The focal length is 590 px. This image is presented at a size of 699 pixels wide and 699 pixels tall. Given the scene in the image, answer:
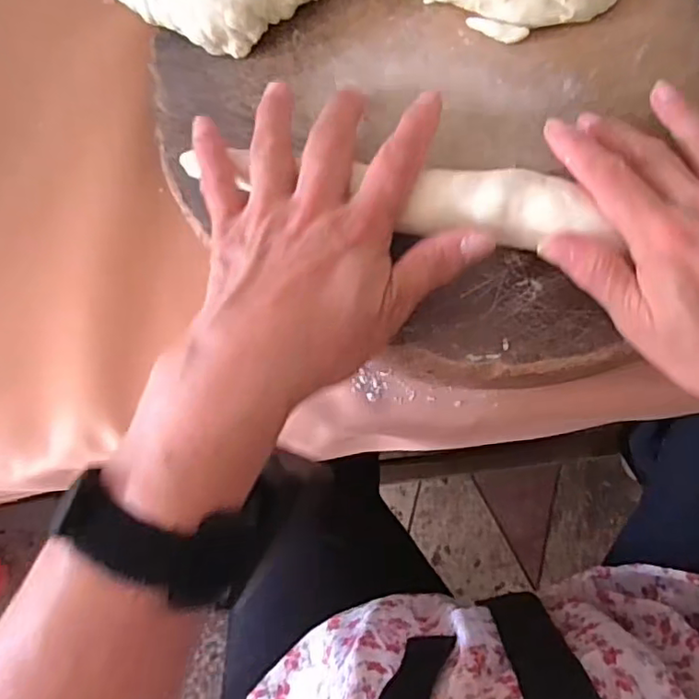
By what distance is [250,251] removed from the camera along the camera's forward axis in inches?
9.95

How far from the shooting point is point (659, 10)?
0.291 m

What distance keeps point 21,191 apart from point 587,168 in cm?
31.0

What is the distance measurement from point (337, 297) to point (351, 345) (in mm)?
20

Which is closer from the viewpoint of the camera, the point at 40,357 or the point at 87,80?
the point at 40,357

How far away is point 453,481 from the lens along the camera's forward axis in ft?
3.180

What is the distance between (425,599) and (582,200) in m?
0.309

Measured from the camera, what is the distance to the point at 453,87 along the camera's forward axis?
30.2 cm

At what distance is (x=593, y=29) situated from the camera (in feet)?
0.969

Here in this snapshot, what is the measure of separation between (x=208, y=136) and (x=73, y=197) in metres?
0.116

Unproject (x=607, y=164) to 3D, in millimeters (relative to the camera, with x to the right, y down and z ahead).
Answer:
(110, -79, 236)

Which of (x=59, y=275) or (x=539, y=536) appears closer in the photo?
(x=59, y=275)

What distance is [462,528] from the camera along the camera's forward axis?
94.9 cm

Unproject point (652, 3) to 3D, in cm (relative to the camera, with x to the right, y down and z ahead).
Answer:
(16.2, -18.5, 29.3)

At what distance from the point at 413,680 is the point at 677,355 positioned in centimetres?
22.7

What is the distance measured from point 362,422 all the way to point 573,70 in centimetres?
21.3

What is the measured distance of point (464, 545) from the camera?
3.091 ft

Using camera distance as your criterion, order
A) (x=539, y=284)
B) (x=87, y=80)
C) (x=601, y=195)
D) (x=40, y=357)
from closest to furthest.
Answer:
1. (x=601, y=195)
2. (x=539, y=284)
3. (x=40, y=357)
4. (x=87, y=80)

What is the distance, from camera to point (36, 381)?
0.350 meters

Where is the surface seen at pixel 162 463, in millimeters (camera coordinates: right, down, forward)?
(-61, 39, 218)

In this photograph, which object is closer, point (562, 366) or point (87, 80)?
point (562, 366)

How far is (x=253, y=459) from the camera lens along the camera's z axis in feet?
0.759

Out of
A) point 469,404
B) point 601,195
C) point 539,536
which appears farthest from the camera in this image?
point 539,536
